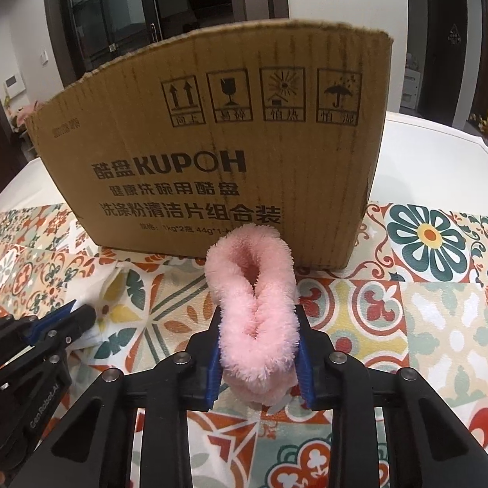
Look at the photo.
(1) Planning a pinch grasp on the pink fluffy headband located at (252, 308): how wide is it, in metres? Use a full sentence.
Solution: The width across the pink fluffy headband located at (252, 308) works out to 0.031 metres.
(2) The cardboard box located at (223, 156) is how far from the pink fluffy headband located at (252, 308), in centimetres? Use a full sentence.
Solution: The distance from the pink fluffy headband located at (252, 308) to the cardboard box located at (223, 156) is 6.9 centimetres.
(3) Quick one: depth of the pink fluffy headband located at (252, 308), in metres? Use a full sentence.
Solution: The depth of the pink fluffy headband located at (252, 308) is 0.099 metres.
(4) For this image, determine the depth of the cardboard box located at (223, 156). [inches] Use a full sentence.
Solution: The cardboard box located at (223, 156) sits 4.1 inches from the camera.
